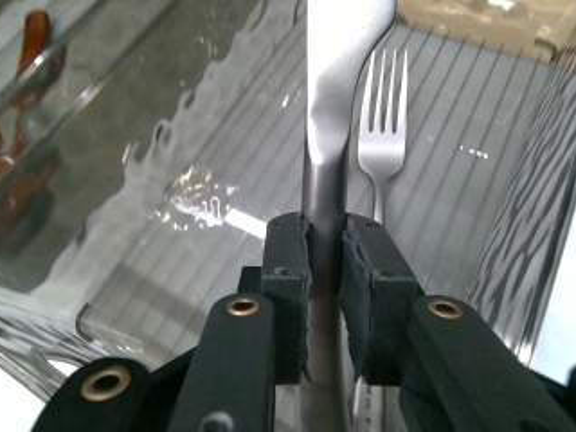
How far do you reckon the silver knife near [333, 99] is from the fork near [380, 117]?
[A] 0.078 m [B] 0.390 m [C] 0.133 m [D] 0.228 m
[C] 0.133 m
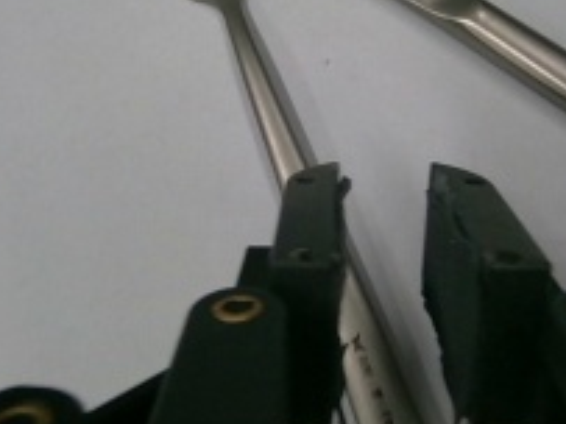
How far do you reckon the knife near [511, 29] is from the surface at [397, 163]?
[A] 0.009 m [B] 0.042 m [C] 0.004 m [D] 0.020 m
[B] 0.042 m
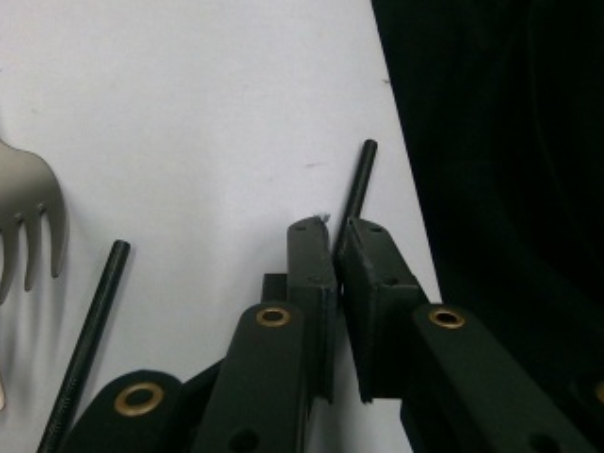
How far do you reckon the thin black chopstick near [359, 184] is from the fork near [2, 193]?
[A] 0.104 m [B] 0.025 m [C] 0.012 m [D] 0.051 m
[A] 0.104 m
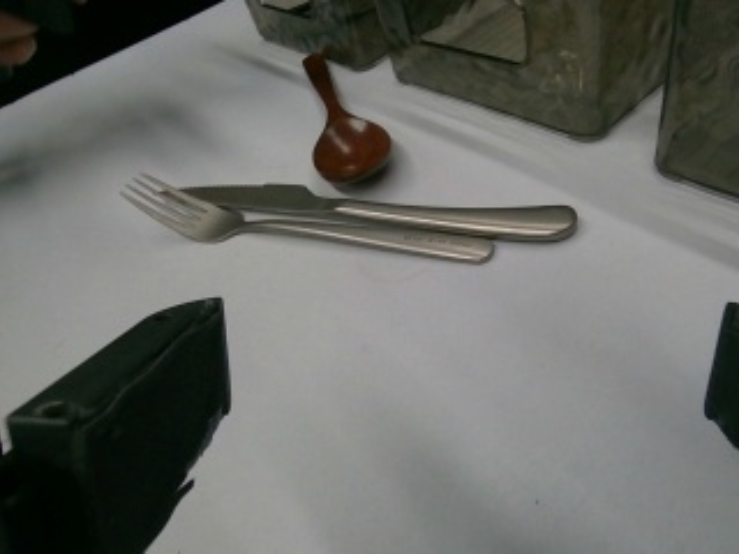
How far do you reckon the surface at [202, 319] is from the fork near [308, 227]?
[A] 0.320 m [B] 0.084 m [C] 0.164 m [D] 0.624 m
[C] 0.164 m
